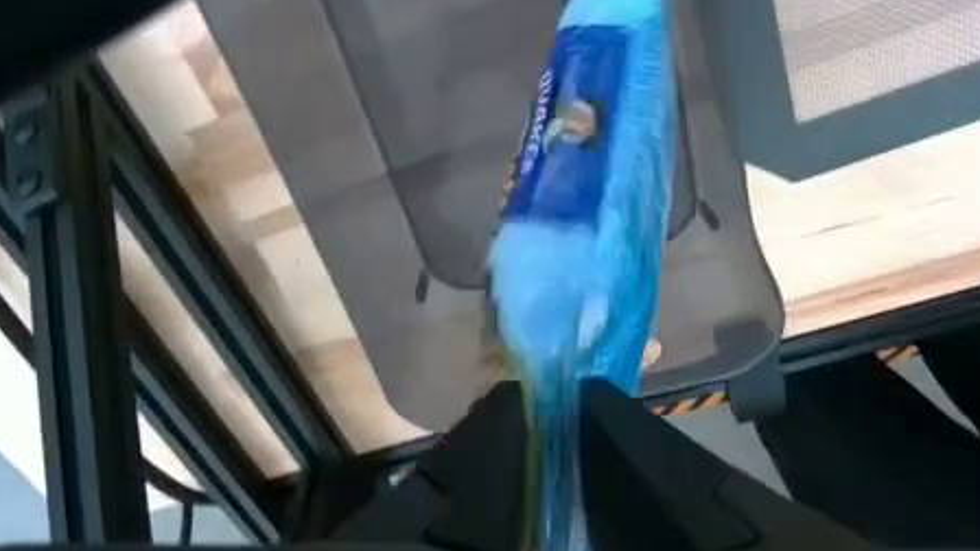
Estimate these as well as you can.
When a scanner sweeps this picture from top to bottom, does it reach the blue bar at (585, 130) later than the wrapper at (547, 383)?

no

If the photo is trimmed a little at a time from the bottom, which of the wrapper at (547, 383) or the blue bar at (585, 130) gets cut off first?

the wrapper

